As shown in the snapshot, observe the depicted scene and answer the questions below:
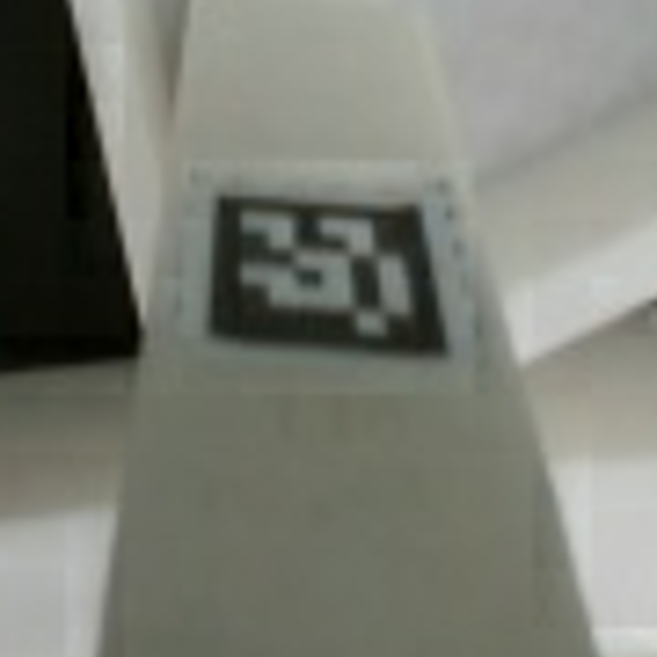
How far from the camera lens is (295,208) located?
0.365 feet

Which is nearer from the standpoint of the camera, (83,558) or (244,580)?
(244,580)

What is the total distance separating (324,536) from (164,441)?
1.4 centimetres

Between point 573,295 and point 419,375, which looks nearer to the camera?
point 419,375

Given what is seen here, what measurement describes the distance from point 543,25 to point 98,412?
0.262 feet

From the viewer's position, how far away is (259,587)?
2.92 inches

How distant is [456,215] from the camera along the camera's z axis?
11.4 centimetres

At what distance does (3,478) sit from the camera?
6.98 inches

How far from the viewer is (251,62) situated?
0.135 m

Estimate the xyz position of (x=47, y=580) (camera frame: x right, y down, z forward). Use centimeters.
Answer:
(-4.2, 2.1, 17.2)

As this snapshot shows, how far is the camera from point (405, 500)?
0.081 m

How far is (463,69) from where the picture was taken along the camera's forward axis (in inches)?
7.36

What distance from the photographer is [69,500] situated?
173 mm

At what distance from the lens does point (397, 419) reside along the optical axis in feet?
0.290

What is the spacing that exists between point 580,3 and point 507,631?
0.123 m

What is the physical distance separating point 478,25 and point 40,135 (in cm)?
7.2

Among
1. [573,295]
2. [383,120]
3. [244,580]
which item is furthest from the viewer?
[573,295]

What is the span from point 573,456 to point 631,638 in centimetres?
1.9

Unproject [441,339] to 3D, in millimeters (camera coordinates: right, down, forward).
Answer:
(9, 0, 97)

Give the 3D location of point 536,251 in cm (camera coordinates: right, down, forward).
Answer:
(3.1, -0.6, 17.4)

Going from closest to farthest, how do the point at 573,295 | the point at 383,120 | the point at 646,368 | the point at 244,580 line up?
the point at 244,580
the point at 383,120
the point at 573,295
the point at 646,368
